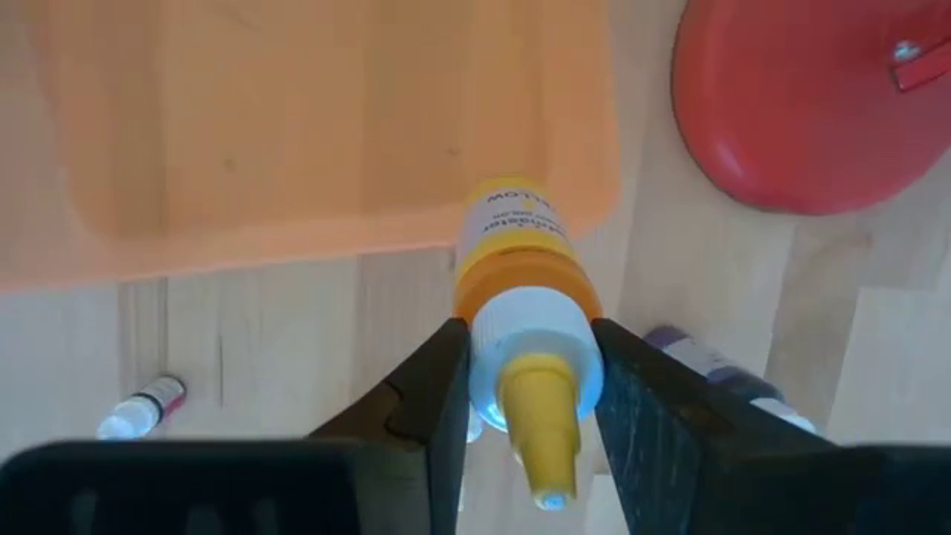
Is the yellow bottle seen at (517, 237) higher or lower than the gripper's aim point in the wrist camera, and by what distance? Reply in plain English. Shift 0.8 inches up to line up.
How much approach distance remains between the fingertips and the tray seen at (297, 134)? Reply in plain English. Approx. 5.7 inches.
Should the hand be moved left or right to match up with the tray seen at (297, 134)? Reply in plain English. Left, no doubt.
Determine, in the wrist camera frame, whether the TCP must shift up or down to point straight at the tray seen at (297, 134). Reply in plain English. Up, toward the tray seen at (297, 134).
What's the forward offset of the yellow bottle seen at (517, 237) from the fingertips along the tool axis? Reply in plain English. Still 0.9 inches.
